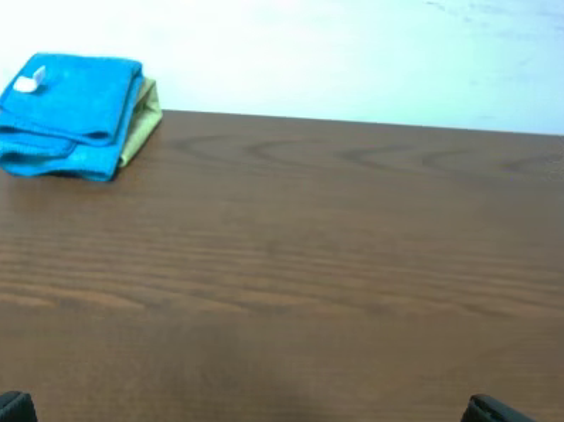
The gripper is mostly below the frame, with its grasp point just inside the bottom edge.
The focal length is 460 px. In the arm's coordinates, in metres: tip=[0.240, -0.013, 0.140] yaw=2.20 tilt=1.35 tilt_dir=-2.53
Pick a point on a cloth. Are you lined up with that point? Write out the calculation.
Cloth: pixel (63, 122)
Spot straight below the gripper: below the picture
Offset right in the picture ≈ -0.165 m
Offset up in the picture ≈ 0.364 m
Picture right, in the arm's axes = (cos(yaw), sin(yaw)) = (cos(2.20), sin(2.20)) = (-0.589, 0.808)
Picture up, in the arm's axes = (-sin(yaw), cos(yaw)) = (-0.808, -0.589)
Move = offset right × picture right + offset up × picture up = -0.165 × (-0.589, 0.808) + 0.364 × (-0.808, -0.589) = (-0.197, -0.348) m
Goal = tip + move = (0.240, -0.013) + (-0.197, -0.348) = (0.043, -0.361) m
Distance to move = √((-0.197)² + (-0.348)²) = 0.400 m
Lined up (within 0.02 m)? 0.400 ≥ 0.02, so no
